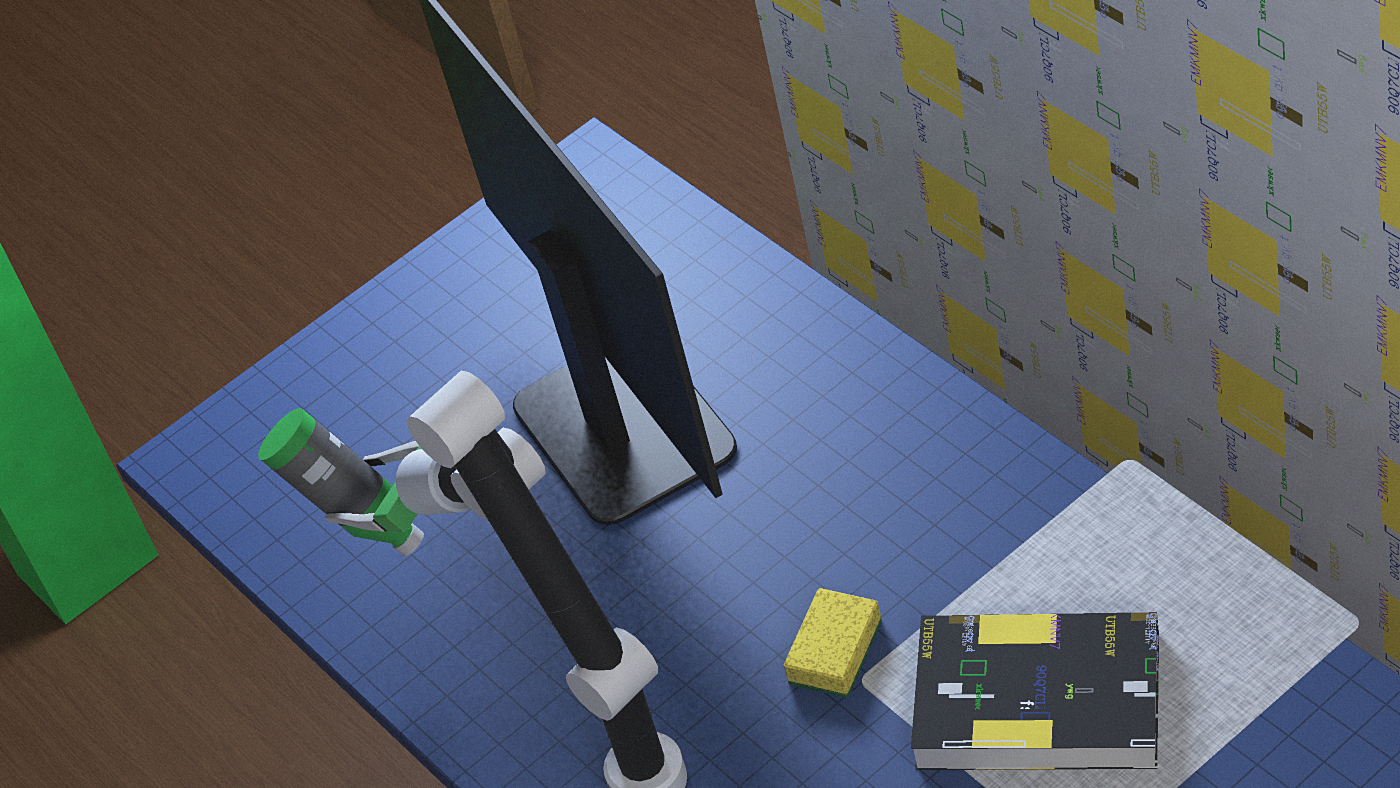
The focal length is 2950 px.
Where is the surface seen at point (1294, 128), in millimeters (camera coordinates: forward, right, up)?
(2769, 558, 249)

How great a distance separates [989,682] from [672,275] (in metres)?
0.680

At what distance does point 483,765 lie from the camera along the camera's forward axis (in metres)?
2.811

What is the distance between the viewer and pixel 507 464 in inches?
98.60

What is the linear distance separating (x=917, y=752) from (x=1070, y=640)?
0.181 metres

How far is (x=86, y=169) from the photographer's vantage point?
4.763 meters

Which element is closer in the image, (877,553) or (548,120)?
(877,553)

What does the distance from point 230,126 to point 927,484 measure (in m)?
2.142

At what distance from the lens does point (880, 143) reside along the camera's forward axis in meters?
3.458

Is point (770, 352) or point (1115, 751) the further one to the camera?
point (770, 352)

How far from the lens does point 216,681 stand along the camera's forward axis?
4.020 meters

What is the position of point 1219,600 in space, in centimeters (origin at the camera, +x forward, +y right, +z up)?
(278.6, 49.0, -19.5)

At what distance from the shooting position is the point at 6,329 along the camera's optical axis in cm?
378.7

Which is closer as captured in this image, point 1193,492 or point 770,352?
point 770,352

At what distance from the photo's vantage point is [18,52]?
4991 mm

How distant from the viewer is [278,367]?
3.208 metres

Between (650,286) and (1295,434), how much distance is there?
85.6 centimetres
